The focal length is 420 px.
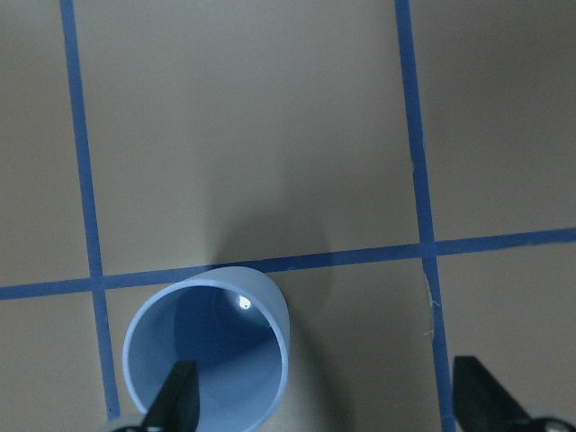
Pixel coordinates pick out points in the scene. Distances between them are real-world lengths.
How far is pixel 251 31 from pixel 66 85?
13.9 cm

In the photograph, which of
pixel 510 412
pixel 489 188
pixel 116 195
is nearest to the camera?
pixel 510 412

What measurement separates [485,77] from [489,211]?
9.0 centimetres

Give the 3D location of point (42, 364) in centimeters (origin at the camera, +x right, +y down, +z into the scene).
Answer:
(-19.4, 11.5, 32.3)

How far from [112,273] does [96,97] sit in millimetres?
127

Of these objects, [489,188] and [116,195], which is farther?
[116,195]

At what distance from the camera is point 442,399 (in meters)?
0.299

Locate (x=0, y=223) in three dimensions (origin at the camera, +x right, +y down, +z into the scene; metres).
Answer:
(-0.221, 0.006, 0.314)

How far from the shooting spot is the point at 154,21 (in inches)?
11.53

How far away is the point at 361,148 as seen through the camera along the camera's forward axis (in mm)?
290

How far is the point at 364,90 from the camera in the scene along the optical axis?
287 millimetres

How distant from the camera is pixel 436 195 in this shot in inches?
11.36

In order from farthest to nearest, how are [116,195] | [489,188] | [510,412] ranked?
[116,195], [489,188], [510,412]

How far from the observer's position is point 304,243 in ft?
0.980

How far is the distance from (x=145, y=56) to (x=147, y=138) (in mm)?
57

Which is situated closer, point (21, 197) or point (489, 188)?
point (489, 188)

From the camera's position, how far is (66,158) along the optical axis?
0.306m

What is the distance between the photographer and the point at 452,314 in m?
0.294

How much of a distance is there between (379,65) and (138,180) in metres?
0.187

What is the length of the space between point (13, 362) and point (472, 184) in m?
0.367

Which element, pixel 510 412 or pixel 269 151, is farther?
pixel 269 151

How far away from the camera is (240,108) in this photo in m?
0.294

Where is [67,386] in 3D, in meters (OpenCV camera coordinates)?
(-0.175, 0.132, 0.323)
